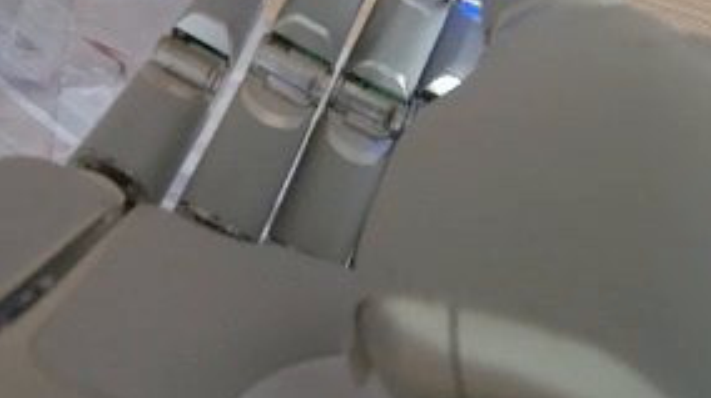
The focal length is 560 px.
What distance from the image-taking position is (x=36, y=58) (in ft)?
1.865

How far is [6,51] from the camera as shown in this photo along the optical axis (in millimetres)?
567

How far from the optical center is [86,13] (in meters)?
0.570

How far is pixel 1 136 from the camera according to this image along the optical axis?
57.0 cm

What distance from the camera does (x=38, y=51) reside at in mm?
568

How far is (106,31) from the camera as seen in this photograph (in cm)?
57.2

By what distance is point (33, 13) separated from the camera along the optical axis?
1.862ft
